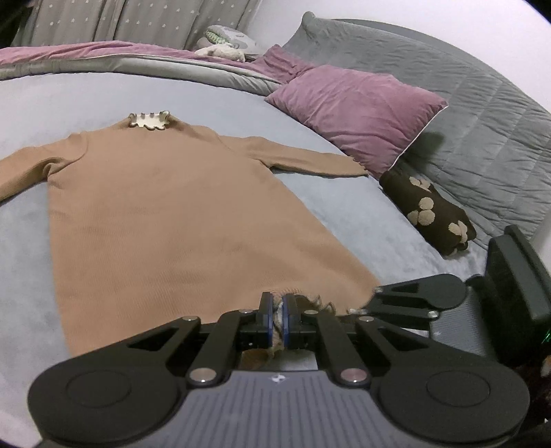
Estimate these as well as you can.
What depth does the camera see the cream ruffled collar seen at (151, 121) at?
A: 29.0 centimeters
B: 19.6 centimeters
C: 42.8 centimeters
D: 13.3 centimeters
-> C
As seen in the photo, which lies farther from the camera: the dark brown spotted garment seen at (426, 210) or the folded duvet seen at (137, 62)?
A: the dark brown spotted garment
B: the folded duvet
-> B
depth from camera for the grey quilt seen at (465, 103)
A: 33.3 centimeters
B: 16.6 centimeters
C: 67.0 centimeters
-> C
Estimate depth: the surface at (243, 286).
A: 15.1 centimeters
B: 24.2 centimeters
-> B
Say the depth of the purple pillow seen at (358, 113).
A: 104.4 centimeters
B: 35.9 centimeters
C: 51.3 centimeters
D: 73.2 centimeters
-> D
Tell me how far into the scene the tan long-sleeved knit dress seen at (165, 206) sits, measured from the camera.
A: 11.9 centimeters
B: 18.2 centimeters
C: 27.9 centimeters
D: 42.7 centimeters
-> C
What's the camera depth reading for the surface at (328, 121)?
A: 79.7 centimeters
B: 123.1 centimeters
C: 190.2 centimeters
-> A
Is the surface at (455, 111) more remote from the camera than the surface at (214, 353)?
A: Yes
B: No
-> A
